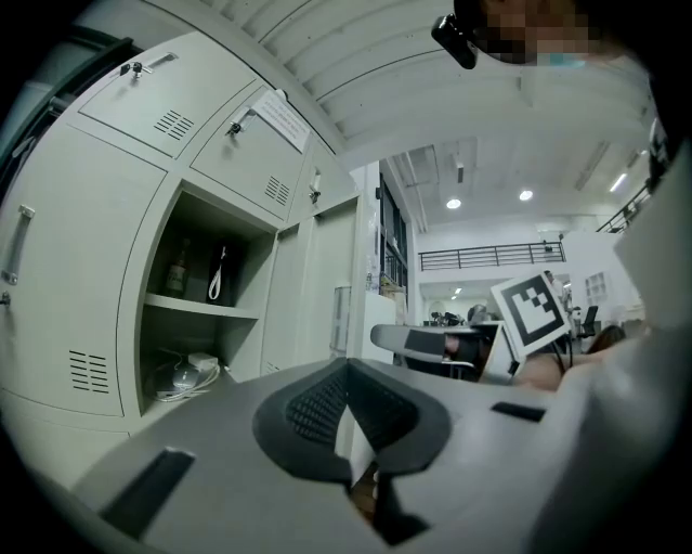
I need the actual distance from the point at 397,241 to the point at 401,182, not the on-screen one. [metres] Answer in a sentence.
Measured point to point, the point at 397,241 and the point at 401,182 are 1.721 m apart.
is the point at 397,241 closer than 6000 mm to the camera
yep
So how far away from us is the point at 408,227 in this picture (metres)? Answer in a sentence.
The depth of the point at 408,227 is 5.651 m.
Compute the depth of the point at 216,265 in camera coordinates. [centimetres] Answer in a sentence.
The camera is separated from the point at 216,265 by 38.9 cm.
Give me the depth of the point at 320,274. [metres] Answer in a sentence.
The point at 320,274 is at a depth of 0.272 m.
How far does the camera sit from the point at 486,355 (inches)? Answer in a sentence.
From the lens, the point at 486,355 is about 4.6 in away.
